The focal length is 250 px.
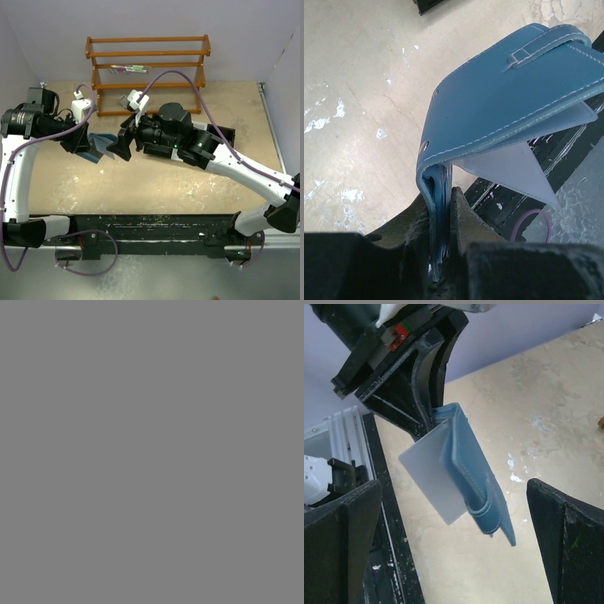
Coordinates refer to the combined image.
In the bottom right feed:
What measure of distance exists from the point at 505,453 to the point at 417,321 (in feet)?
1.380

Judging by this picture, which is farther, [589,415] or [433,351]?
[589,415]

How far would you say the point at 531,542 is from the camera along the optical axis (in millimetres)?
440

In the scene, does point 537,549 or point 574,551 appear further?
point 537,549

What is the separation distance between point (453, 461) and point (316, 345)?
511mm

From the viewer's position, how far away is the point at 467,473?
0.159 m

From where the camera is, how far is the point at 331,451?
625 millimetres

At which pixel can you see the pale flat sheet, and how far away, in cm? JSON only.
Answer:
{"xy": [429, 469], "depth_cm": 21.1}

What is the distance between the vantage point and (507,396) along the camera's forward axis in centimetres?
61.0

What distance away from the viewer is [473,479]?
163mm

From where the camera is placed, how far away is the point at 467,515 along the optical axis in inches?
19.09

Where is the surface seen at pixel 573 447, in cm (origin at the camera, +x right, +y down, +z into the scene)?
(25.2, -1.4, 51.4)

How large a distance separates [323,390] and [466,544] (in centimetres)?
49.5

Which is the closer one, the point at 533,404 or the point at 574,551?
the point at 574,551

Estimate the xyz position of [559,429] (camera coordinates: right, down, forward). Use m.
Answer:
(0.234, -0.053, 0.540)

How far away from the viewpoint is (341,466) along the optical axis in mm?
437

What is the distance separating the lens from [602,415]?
537 millimetres

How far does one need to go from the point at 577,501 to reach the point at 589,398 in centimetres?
55.2
